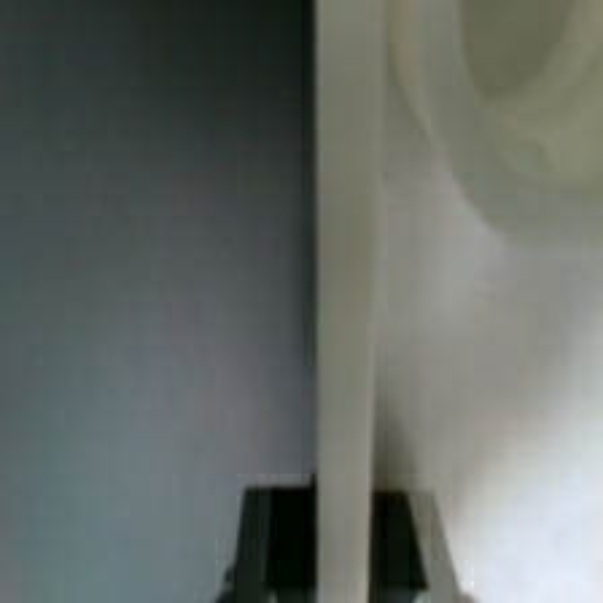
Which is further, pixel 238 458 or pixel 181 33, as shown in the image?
pixel 238 458

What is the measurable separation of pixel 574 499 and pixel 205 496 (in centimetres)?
9.1

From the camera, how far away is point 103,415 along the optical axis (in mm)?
109

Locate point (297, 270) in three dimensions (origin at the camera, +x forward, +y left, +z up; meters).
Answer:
(0.094, 0.002, 0.003)

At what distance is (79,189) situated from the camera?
0.315ft

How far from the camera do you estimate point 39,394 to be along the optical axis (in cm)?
11.0

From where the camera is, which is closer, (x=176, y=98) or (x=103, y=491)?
(x=176, y=98)

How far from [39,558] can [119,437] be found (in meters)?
0.040

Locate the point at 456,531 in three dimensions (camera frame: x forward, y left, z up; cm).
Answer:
(10.6, -3.7, -3.3)

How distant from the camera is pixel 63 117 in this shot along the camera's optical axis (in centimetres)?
9.3

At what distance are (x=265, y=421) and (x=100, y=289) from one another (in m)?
0.043

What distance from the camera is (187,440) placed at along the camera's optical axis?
0.354 feet

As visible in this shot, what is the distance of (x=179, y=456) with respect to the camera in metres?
0.109

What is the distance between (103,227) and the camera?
0.098m

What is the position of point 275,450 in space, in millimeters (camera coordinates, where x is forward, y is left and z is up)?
(105, 7, -21)

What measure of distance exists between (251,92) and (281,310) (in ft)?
0.090

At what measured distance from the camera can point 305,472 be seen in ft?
0.346

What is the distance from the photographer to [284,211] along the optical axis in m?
0.091

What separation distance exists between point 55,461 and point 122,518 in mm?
20

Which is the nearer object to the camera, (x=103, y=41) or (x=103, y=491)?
(x=103, y=41)

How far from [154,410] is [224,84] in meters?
0.050
